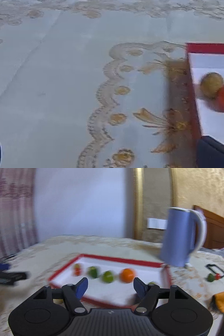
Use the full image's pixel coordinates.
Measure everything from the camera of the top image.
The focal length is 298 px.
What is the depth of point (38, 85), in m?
0.36
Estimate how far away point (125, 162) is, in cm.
23.9
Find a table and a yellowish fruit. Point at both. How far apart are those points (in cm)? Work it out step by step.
Table: pixel (67, 61), depth ~ 40.8 cm
Yellowish fruit: pixel (211, 84), depth ~ 29.8 cm
Difference in the image plane ~ 16.4 cm
Depth difference = 40.8 - 29.8 = 11.0 cm
Distance = sqrt(difference in the image plane**2 + depth difference**2) = sqrt(16.4**2 + 11.0**2) = 19.7 cm
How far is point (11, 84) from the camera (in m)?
0.36
